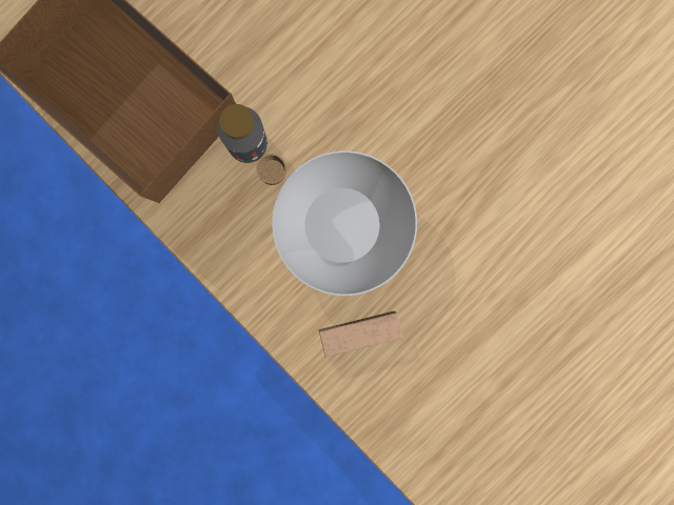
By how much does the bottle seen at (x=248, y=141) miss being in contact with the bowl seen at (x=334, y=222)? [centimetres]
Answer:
4.1
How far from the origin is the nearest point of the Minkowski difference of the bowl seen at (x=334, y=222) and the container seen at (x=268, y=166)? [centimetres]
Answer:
1.4
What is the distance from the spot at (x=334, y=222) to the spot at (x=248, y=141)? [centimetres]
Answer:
14.4
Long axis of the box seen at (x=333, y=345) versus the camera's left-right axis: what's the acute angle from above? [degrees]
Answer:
14
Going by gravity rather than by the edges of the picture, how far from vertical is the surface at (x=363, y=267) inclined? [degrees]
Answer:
41
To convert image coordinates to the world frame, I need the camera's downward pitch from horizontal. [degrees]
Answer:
87
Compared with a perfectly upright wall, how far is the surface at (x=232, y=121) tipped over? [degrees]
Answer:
90
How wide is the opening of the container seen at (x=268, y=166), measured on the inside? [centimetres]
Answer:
2.8
